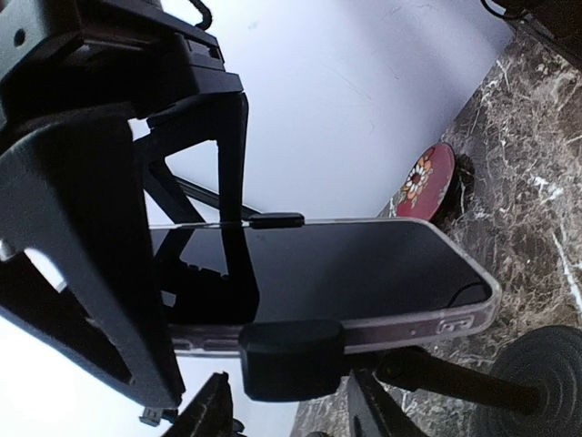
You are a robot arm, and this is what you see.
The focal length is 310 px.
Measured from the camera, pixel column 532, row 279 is 20 centimeters away.
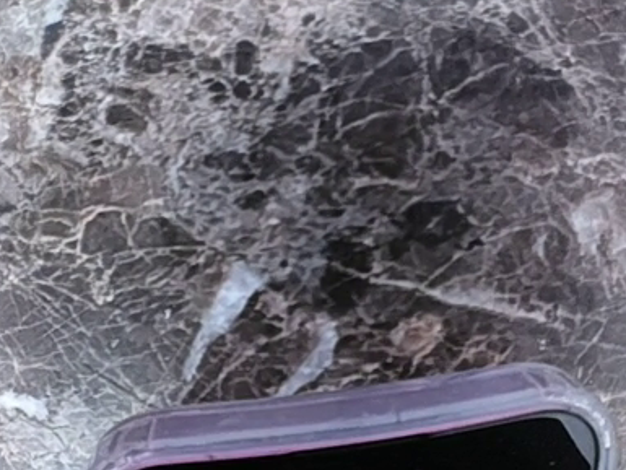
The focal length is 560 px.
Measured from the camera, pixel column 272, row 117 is 9 centimeters away.
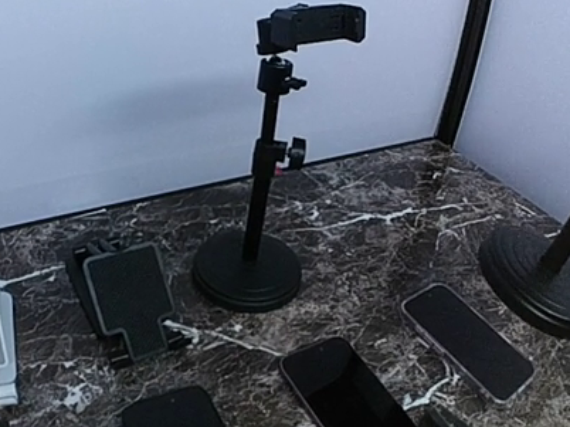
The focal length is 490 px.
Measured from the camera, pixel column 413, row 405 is 40 centimeters away.
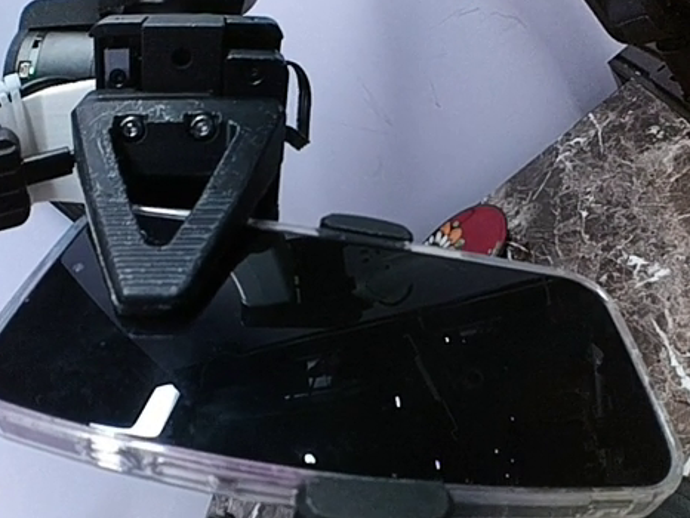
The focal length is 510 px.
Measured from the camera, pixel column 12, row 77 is 17 centimeters away.
